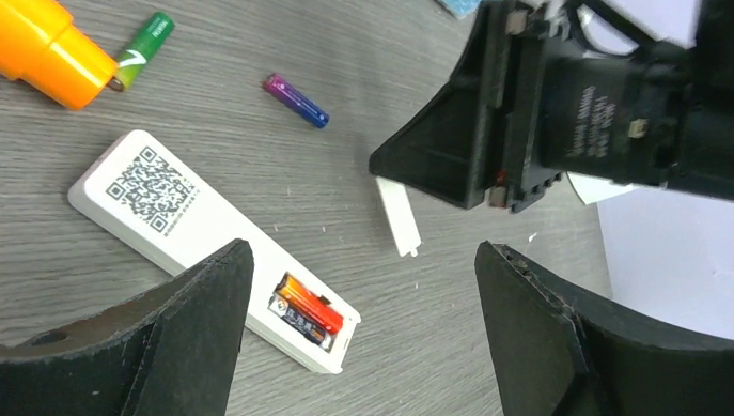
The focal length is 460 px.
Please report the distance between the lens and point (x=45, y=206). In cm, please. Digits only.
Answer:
17.3
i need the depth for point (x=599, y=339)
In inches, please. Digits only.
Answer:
2.9
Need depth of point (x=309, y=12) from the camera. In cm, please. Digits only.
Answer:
29.5
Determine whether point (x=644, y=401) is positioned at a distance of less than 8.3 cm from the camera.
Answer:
Yes.
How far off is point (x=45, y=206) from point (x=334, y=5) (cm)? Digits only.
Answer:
22.2
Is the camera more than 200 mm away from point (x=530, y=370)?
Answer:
No.
